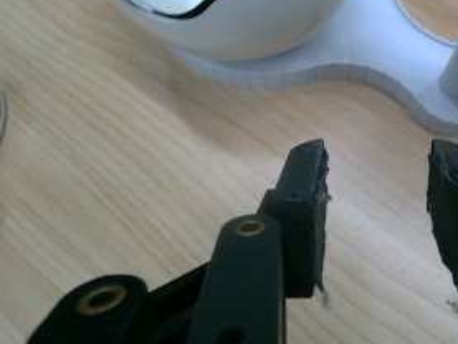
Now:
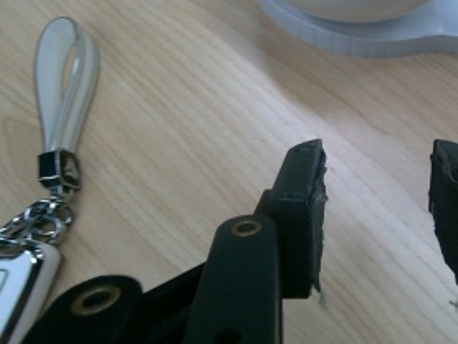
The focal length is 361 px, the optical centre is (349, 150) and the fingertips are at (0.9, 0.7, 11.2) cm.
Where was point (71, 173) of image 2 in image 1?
out of view
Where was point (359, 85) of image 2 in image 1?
[261, 115]
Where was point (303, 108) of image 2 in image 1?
[207, 141]
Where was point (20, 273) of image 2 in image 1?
out of view
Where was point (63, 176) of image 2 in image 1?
out of view
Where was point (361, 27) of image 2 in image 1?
[258, 62]
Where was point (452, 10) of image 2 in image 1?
[343, 40]
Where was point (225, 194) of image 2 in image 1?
[131, 228]
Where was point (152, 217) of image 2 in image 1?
[58, 258]
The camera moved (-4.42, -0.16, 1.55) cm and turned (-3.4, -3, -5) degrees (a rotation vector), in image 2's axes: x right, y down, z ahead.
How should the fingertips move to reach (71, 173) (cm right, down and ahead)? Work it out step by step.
Match in image 1: out of view, so can't triangulate
Depth by eye ≈ 16.7 cm
Right of the camera = (x - centre x) · depth / focal length = (71 - 349) · 16.7 / 361 = -12.9 cm
Down from the camera = (y - centre y) · depth / focal length = (173 - 150) · 16.7 / 361 = 1.1 cm
Offset = (right, down, depth) - fingertips = (-12.9, 1.1, 16.7) - (0.9, 0.7, 11.2) = (-13.8, 0.4, 5.5) cm
Would closing now pinch that exact spot? no
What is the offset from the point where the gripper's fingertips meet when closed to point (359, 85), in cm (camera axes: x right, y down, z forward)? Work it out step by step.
Match in image 1: (261, 115)
Lens distortion: small
Without the rotation = (261, 115) rotated by (3.4, 3, 5) degrees = (284, 87)
Disparity in x = 284 - 359 = -75 px
Pixels from centre = 284 - 349 = -65 px
Depth = (focal length · move right - pixels from centre · move ahead) / disparity = (361 · (-4.42) - (-65) · 1.55) / (-75) = (-1595.62 - (-100.75)) / (-75) = -1494.87 / (-75) = 19.9 cm
Right of the camera = (x - centre x) · depth / focal length = (359 - 349) · 19.9 / 361 = 0.6 cm
Down from the camera = (y - centre y) · depth / focal length = (85 - 150) · 19.9 / 361 = -3.6 cm
Offset = (right, down, depth) - fingertips = (0.6, -3.6, 19.9) - (0.9, 0.7, 11.2) = (-0.3, -4.3, 8.7) cm
Would closing now pinch that exact spot? no
